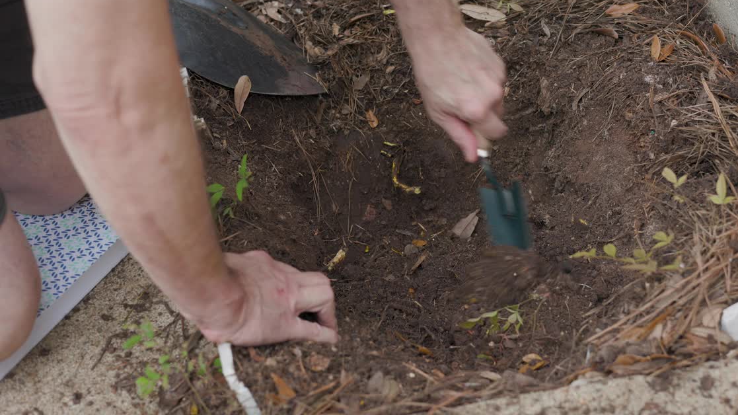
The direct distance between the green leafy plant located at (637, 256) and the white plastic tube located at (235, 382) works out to 0.46m.
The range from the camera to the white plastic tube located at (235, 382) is 1.07m.
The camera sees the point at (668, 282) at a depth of 1.15m.
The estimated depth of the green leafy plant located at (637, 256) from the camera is 1.16m.
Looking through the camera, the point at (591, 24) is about 1.51m away.
